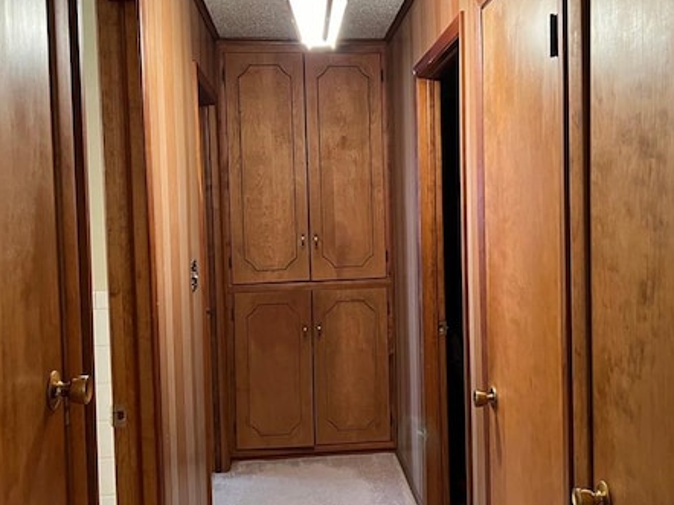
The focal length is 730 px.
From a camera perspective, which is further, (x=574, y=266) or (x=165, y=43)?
(x=165, y=43)

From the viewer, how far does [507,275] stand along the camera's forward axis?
71.0 inches

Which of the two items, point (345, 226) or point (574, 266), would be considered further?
point (345, 226)

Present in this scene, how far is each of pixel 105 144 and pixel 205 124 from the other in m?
1.93

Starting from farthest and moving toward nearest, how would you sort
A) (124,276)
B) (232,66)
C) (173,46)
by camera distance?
(232,66) → (173,46) → (124,276)

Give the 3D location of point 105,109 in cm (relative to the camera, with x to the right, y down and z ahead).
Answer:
(-58, -36, 187)

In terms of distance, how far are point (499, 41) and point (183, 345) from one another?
1.47 meters

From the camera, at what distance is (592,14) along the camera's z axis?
48.7 inches

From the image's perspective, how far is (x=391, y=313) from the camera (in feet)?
13.2

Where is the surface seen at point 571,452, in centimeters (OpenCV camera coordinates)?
(46, 39, 142)

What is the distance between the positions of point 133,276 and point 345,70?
7.63 feet

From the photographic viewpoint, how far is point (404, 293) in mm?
3638

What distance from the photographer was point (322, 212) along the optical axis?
3.99 m

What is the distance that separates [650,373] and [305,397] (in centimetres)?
312

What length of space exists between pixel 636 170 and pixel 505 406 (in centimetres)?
96

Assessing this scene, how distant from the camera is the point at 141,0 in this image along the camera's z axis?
188cm

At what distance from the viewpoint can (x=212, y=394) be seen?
3925 mm

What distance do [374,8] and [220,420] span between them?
2263 millimetres

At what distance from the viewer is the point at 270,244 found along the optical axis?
399 centimetres

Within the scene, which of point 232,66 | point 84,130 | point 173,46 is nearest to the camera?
point 84,130

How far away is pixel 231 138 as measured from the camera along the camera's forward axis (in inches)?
153

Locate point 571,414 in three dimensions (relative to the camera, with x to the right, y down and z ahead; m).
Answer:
(0.46, 0.31, 1.41)

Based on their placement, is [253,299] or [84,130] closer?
[84,130]
